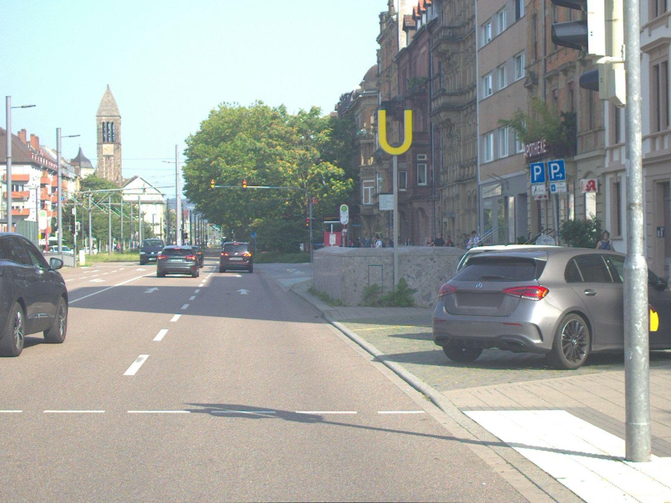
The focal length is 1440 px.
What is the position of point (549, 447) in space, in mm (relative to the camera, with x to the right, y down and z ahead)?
(1547, 1409, 10395)

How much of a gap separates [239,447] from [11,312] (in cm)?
777

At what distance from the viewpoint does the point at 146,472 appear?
30.6 ft

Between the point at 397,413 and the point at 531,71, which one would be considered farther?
the point at 531,71

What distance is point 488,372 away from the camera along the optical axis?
1635 cm

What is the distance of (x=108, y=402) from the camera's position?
13.1 meters

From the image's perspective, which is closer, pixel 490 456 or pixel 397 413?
pixel 490 456

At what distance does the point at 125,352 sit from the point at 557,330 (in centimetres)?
625

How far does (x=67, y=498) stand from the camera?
8288mm

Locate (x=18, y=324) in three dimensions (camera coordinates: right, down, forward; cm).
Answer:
(-385, 88, 1746)

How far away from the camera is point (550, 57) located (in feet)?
208

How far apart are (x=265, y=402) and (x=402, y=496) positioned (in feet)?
16.8

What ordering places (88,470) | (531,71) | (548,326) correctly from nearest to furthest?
(88,470) < (548,326) < (531,71)

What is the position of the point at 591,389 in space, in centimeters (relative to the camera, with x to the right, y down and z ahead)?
(259, 138, 1453)

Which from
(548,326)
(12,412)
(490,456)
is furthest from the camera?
(548,326)

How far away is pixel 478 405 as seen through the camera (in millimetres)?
12881

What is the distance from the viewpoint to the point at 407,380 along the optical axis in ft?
51.5

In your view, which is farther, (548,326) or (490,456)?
(548,326)

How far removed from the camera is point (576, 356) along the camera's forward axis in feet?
54.3

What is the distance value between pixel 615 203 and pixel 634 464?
143 feet

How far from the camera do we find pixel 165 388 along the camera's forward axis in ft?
48.0

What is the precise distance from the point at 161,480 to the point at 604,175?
154 ft

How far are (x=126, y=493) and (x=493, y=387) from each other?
691 centimetres
